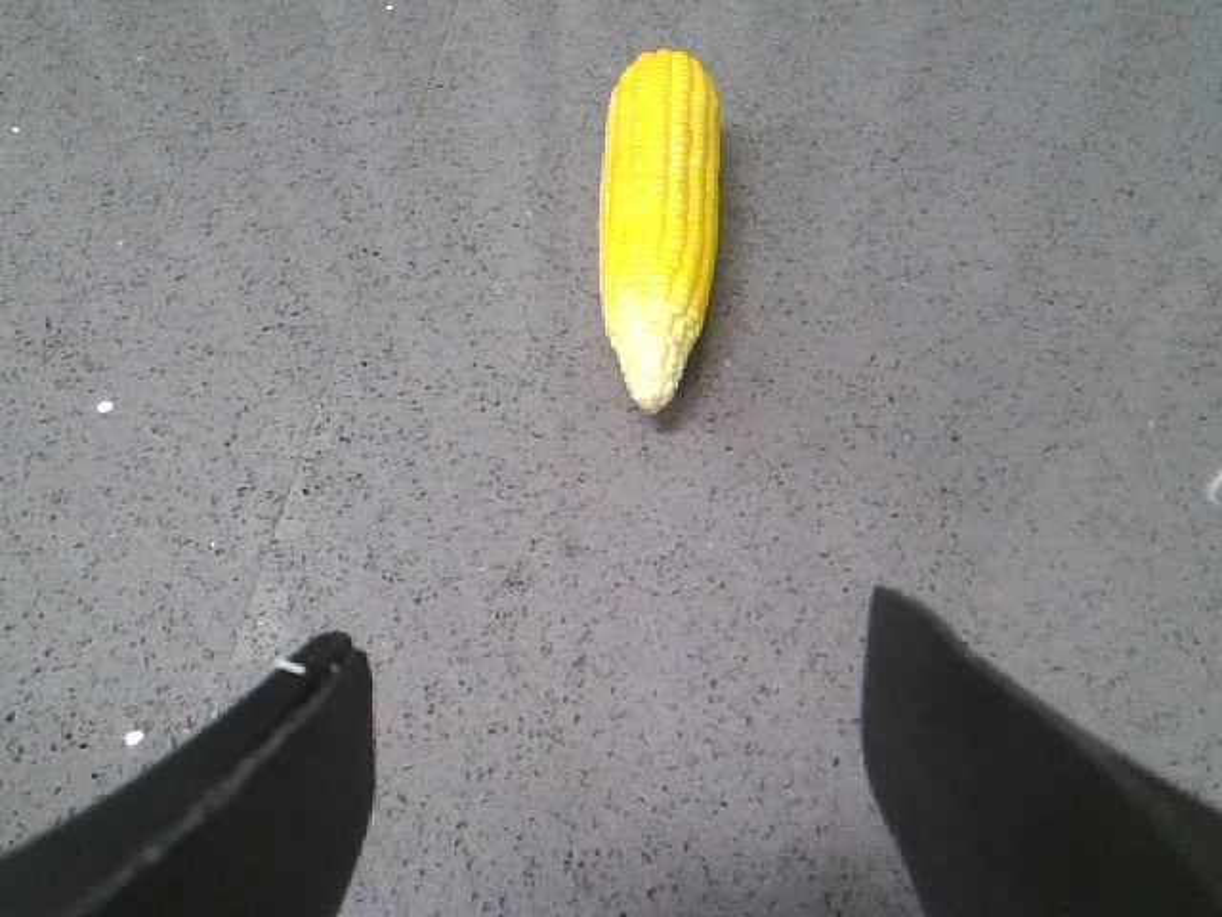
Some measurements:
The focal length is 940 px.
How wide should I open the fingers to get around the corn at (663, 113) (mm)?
45
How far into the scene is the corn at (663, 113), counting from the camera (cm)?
38.4
